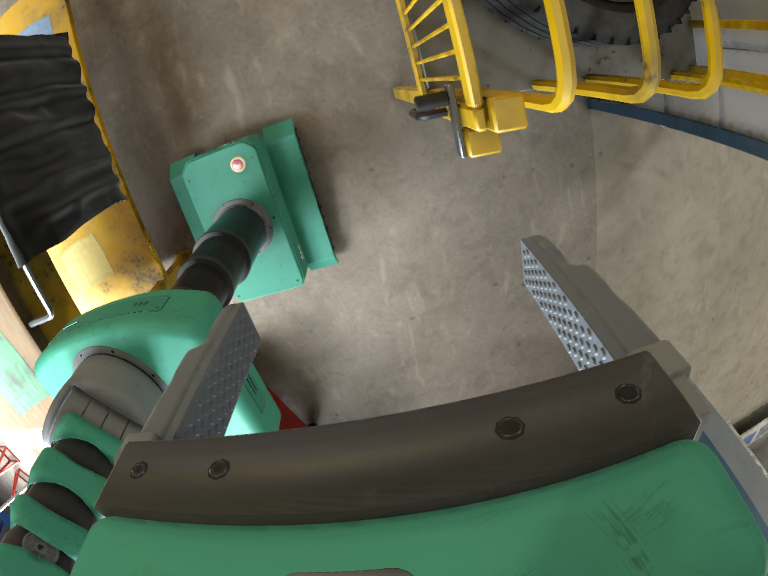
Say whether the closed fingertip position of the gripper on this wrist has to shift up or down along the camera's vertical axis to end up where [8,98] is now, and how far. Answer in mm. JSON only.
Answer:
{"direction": "up", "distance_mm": 390}

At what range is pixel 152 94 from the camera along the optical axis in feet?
3.682

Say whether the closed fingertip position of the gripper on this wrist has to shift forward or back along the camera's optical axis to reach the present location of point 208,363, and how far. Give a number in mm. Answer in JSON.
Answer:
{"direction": "back", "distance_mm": 34}

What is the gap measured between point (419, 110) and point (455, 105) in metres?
0.040

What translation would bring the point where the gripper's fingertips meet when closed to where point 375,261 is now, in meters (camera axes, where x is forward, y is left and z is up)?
(1.362, 0.032, 0.103)

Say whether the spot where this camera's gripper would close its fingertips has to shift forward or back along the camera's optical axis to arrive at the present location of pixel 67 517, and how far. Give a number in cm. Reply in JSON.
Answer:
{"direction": "forward", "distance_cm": 11.4}

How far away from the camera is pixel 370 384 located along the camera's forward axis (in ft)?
5.982

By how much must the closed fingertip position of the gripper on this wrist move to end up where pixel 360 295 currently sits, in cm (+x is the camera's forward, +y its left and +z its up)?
(143.1, 9.4, -2.8)

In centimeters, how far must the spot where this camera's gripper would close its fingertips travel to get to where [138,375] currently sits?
46.1

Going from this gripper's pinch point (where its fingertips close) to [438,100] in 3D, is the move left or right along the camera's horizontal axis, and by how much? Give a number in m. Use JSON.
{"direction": "right", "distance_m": 0.059}

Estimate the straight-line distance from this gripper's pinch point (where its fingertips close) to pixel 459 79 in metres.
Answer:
0.321

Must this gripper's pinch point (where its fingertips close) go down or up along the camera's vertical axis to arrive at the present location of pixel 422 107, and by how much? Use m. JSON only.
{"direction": "up", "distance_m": 0.195}

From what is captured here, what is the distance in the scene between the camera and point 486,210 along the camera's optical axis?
56.76 inches

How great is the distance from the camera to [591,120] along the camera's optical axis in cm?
127.9

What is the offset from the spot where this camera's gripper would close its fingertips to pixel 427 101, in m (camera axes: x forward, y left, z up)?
(0.236, -0.047, 0.201)

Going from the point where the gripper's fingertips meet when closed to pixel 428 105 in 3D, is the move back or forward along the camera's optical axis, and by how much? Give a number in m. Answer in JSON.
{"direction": "forward", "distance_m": 0.239}

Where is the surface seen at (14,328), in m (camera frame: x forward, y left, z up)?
(0.582, 0.792, -0.087)

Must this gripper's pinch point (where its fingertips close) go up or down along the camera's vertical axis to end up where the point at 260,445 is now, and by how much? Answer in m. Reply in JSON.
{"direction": "down", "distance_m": 0.027}

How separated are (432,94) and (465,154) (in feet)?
0.252
